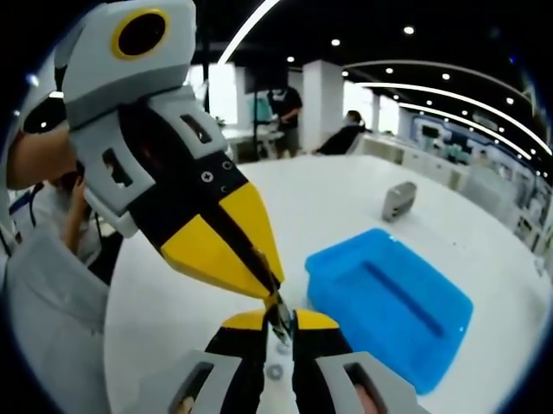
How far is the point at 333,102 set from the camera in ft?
10.52

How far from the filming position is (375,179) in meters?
0.56

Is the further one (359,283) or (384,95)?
(384,95)

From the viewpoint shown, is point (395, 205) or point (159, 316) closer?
point (159, 316)

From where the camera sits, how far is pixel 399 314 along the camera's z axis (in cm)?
15.4

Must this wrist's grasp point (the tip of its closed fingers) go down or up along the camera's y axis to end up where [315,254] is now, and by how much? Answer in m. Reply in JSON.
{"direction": "up", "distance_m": 0.025}

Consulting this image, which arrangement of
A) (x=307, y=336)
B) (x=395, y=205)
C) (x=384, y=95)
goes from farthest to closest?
(x=384, y=95), (x=395, y=205), (x=307, y=336)

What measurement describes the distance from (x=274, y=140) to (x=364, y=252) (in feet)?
7.10

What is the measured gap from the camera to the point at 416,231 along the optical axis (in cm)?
30.1

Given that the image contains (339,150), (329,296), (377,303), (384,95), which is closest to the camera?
(329,296)

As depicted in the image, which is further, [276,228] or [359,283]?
[276,228]

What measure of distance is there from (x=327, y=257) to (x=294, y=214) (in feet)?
0.60

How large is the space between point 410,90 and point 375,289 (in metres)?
5.74

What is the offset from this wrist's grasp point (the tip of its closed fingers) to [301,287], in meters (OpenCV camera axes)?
(0.023, 0.022, 0.082)

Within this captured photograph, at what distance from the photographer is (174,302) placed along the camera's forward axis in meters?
0.18

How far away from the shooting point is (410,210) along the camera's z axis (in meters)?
0.38

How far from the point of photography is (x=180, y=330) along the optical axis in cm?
14.6

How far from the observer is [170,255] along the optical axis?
5.8 centimetres

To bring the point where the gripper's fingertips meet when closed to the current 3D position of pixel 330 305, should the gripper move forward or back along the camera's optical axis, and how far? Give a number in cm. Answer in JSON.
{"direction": "forward", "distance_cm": 3.1}

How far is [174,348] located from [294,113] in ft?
8.00

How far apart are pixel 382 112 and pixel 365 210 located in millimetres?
5660

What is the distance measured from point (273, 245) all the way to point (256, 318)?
1.65 inches

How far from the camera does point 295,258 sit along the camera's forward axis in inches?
9.91

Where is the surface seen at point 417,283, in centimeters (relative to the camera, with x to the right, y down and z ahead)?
(16.2, 7.7, 15.8)

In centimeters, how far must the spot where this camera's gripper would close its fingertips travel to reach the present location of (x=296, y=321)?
4.4

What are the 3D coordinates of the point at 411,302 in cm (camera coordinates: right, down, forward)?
(15.9, 10.2, 15.9)

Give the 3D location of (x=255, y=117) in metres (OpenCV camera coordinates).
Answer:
(-0.225, -0.935, 1.505)
